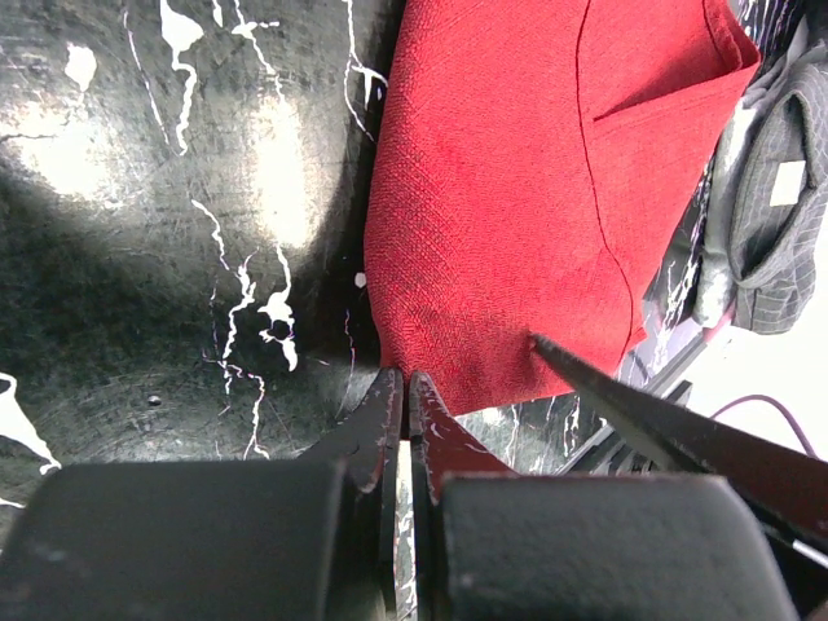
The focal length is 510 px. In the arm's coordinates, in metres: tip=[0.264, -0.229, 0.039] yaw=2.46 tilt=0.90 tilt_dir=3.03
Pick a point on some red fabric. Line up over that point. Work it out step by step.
Red fabric: at (553, 126)
Spot straight below the gripper: (385, 368)
Gap right in the image: about 0.109 m
Gap up in the image: about 0.065 m
Image right, in the arm's axes = (cos(yaw), sin(yaw)) = (cos(2.46), sin(2.46)) = (-0.777, 0.630)
Image up, in the arm's axes = (-sin(yaw), cos(yaw)) = (-0.630, -0.777)
Move = gap right * image right + gap up * image up = 0.109 * (-0.777, 0.630) + 0.065 * (-0.630, -0.777) = (-0.126, 0.018) m
Goal = tip + move = (0.264, -0.229) + (-0.126, 0.018) = (0.138, -0.211) m
Distance to move = sqrt((-0.126)^2 + 0.018^2) = 0.127 m
Lined up to begin with (within 0.02 m)? 0.127 >= 0.02, so no
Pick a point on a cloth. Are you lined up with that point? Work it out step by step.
Cloth: at (717, 287)
Spot straight below the gripper: (385, 368)
Gap right in the image: about 0.405 m
Gap up in the image: about -0.082 m, ignoring height (the point only appears above the landing spot because of the viewpoint)
Image right, in the arm's axes = (cos(yaw), sin(yaw)) = (cos(2.46), sin(2.46)) = (-0.777, 0.630)
Image up, in the arm's axes = (-sin(yaw), cos(yaw)) = (-0.630, -0.777)
Move = gap right * image right + gap up * image up = 0.405 * (-0.777, 0.630) + (-0.082) * (-0.630, -0.777) = (-0.263, 0.319) m
Goal = tip + move = (0.264, -0.229) + (-0.263, 0.319) = (0.001, 0.090) m
Distance to move = sqrt((-0.263)^2 + 0.319^2) = 0.413 m
Lined up (within 0.02 m)? 0.413 >= 0.02, so no
